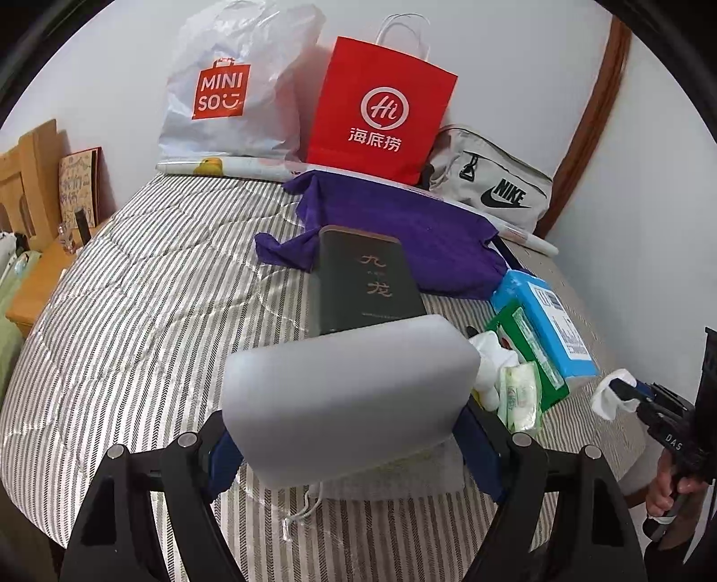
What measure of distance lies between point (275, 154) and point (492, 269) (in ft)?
1.301

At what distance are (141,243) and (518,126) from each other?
0.826 m

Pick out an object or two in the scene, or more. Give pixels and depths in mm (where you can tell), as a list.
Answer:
- wad (607, 396)
- striped bed (135, 336): 173 mm
- string (309, 506)
- wide white foam block (350, 394): 74 mm

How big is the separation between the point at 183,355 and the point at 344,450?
16.1 cm

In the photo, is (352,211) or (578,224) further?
(578,224)

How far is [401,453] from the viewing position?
9.4 centimetres

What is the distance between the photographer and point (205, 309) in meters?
0.214

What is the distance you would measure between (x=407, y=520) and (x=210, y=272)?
27.1 centimetres

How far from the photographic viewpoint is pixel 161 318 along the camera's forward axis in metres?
0.194

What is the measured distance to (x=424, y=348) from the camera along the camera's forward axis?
0.085 m

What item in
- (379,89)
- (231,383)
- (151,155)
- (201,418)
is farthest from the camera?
(151,155)

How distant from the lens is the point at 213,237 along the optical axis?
0.920ft

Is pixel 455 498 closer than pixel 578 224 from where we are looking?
Yes

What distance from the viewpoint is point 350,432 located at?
78 millimetres

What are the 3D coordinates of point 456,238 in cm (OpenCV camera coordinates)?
(16.9, -12.0, 42.2)

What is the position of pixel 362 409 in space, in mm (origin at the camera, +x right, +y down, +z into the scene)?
(2, 28, 75)

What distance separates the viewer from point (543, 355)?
229 millimetres

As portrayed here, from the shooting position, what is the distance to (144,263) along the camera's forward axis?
225mm
